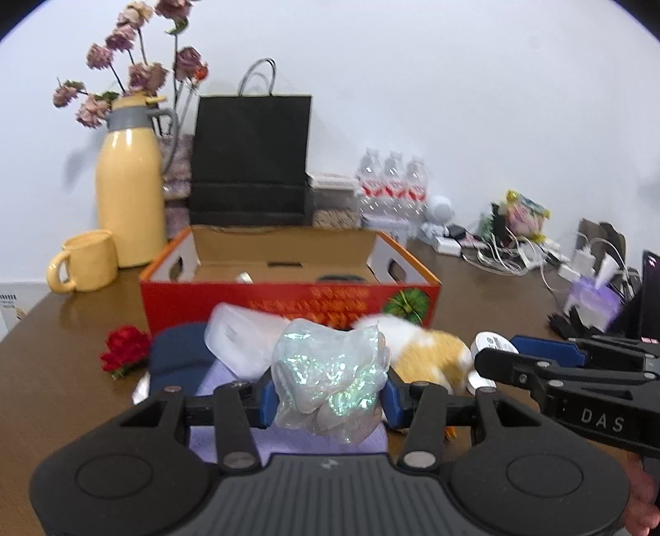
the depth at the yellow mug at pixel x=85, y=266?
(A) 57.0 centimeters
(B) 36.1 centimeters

(B) 36.1 centimeters

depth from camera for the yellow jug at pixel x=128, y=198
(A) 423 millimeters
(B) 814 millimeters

(A) 423 millimeters

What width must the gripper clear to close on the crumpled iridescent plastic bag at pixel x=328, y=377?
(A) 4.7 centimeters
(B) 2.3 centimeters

(A) 4.7 centimeters

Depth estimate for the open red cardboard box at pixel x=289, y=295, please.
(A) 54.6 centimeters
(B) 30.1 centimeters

(B) 30.1 centimeters

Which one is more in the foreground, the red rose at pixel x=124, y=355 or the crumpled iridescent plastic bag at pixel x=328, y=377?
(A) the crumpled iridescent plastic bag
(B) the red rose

(A) the crumpled iridescent plastic bag

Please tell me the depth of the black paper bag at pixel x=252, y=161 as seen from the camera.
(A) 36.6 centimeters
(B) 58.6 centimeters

(B) 58.6 centimeters

